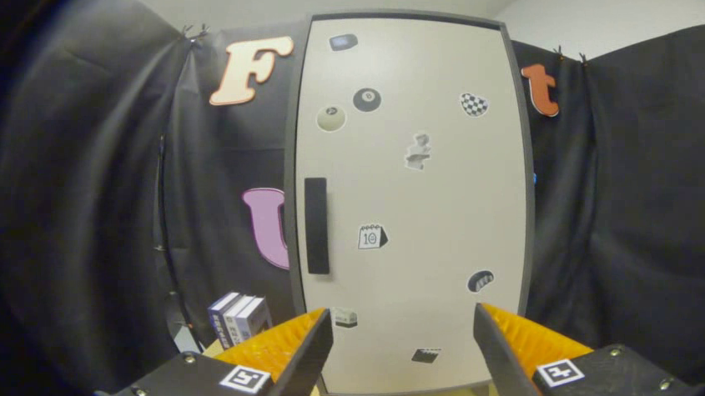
Q1. Is it the case that the point at x=521, y=50 lies farther from the camera than the point at x=368, y=135?
A: Yes
B: No
A1. A

Q2. What's the extra depth of the point at x=569, y=328 beyond the point at x=622, y=215?
A: 256 millimetres
B: 163 millimetres
C: 104 millimetres
A2. B

Q3. What depth does the camera see the point at x=302, y=215 at?
A: 746 millimetres
B: 380 millimetres
A3. B

Q4. Any idea how far the point at x=342, y=221 is from the point at x=517, y=266?
A: 137 millimetres
B: 420 millimetres
C: 199 millimetres
D: 289 millimetres
A4. D

Q5. The point at x=622, y=215 from the point at x=302, y=215, distance?
A: 1221 millimetres
B: 353 millimetres
C: 656 millimetres
A5. A

Q6. Estimate the camera's range to the point at x=517, y=266.
A: 241 millimetres
B: 367 millimetres
C: 849 millimetres
D: 558 millimetres
A6. B

Q7. Please tell me the depth of the point at x=342, y=221 as seen from the camera.
A: 383 millimetres
B: 51 millimetres
C: 100 millimetres
D: 195 millimetres
A7. A

